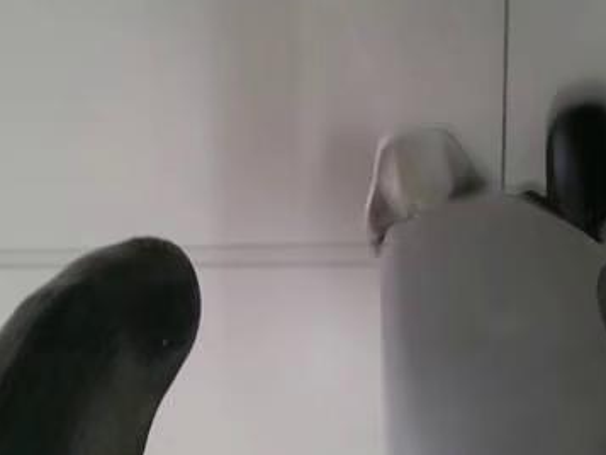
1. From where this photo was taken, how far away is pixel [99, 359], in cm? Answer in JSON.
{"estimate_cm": 7.4}
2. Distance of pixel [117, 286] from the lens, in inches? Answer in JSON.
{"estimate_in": 3.4}
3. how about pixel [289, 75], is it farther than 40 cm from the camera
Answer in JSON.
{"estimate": true}
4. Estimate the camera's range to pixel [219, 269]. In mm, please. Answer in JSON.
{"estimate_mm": 668}
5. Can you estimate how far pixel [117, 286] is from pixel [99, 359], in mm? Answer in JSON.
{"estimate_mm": 13}
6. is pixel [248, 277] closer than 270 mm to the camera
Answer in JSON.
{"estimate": false}
